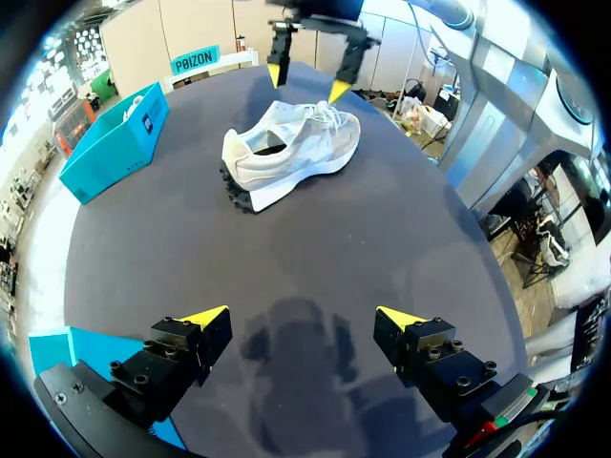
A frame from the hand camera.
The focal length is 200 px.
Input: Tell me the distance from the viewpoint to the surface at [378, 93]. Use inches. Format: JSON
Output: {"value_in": 82.8}
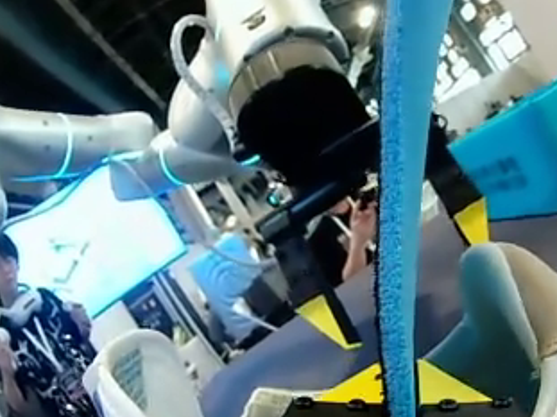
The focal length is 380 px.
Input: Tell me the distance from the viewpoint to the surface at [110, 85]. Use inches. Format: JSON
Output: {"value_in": 235.0}
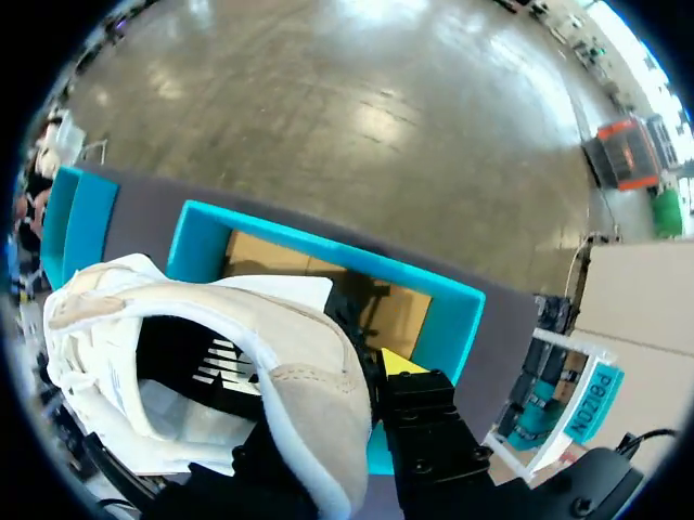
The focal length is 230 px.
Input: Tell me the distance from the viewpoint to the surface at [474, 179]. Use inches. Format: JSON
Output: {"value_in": 50.3}
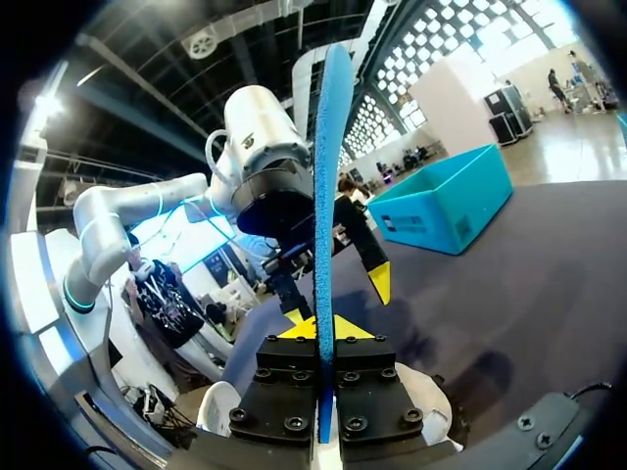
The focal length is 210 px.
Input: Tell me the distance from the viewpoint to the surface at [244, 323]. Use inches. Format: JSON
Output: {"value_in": 29.7}
